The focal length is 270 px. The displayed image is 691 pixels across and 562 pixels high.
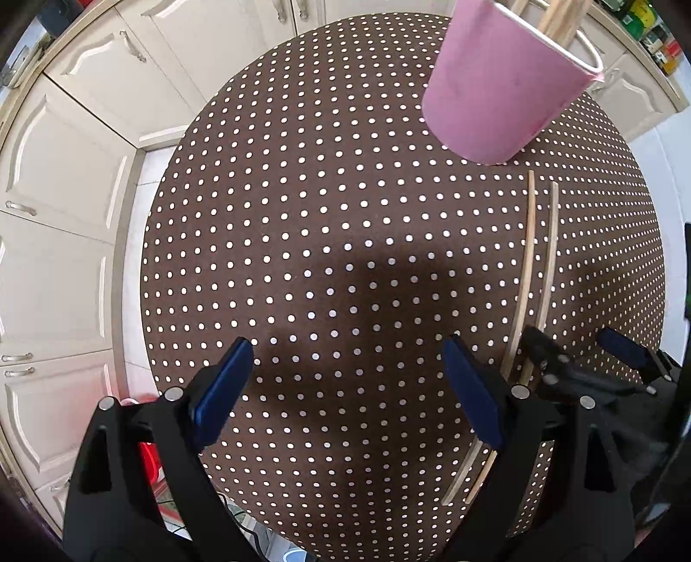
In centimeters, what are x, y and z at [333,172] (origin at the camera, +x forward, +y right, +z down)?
(15.0, -0.8, -5.6)

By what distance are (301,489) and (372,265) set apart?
0.155 m

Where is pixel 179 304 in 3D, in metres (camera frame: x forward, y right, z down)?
(0.142, -0.105, 0.023)

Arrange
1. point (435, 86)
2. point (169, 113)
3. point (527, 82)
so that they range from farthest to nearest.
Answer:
point (169, 113) > point (435, 86) > point (527, 82)

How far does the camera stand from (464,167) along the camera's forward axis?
0.499 feet

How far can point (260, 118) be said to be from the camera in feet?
0.509

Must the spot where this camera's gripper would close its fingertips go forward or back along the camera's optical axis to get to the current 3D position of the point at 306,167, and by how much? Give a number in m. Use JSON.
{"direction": "forward", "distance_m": 0.020}

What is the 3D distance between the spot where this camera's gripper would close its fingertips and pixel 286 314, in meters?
0.036

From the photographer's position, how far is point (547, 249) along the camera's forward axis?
146 millimetres

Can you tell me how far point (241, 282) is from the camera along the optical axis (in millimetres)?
143

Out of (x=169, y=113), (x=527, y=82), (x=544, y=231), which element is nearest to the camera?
(x=527, y=82)

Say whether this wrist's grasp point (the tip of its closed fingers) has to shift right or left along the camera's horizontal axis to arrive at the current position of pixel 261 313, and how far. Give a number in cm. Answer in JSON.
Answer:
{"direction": "left", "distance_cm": 4.7}

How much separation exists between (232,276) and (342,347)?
7.4 centimetres

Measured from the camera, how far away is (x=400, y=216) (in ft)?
0.485

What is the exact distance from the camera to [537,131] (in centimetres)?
11.0

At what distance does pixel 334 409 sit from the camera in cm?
13.6

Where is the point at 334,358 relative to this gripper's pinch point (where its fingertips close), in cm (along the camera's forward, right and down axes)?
(0.9, -0.7, 1.5)

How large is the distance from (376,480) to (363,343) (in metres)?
0.096

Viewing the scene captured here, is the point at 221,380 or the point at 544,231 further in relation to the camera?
the point at 544,231

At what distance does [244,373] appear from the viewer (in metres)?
0.102

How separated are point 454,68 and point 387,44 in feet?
0.360

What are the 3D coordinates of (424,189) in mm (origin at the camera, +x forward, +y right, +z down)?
(150, 46, -47)

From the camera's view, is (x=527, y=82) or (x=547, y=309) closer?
(x=527, y=82)

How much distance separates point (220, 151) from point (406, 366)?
0.177m

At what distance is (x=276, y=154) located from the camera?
15.2cm

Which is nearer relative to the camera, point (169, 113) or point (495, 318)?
point (495, 318)

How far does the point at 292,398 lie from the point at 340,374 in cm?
3.1
